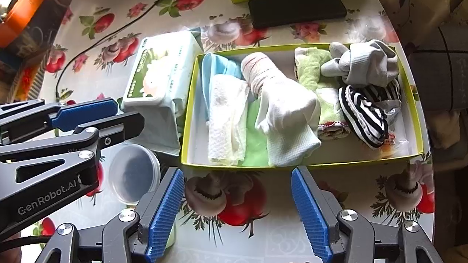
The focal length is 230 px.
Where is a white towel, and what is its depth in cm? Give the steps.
Position in the image: (226, 124)
Opposite edges: (225, 165), (231, 75)
Span in pixels = sqrt((231 - 225)^2 + (165 - 75)^2) = 90 px
True span ≈ 10.4 cm
Depth = focal length * true span / span in pixels = 230 * 10.4 / 90 = 26.6 cm
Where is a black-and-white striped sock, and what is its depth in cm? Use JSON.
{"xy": [365, 117], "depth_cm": 20.1}
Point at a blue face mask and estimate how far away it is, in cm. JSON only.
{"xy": [208, 68], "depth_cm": 27.9}
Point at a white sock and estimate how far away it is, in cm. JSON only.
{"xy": [287, 113], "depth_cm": 20.0}
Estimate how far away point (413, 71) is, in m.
0.425
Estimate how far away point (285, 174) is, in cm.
25.0
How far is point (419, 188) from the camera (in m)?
0.199
